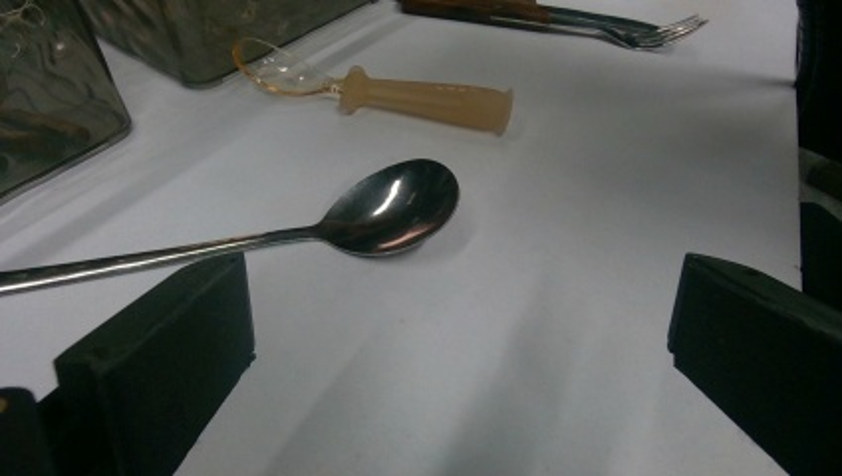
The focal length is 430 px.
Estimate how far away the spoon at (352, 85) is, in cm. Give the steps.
Actual size ≈ 13.1 cm
Edge pixels: (234, 62), (509, 117)
Apparent size = sqrt((509 - 234)^2 + (117 - 62)^2) = 280 px
Distance from the camera = focal length * actual size / apparent size = 430 * 13.1 / 280 = 20.1 cm
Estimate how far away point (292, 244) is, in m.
0.15
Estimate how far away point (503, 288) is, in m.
0.15
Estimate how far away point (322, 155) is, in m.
0.18
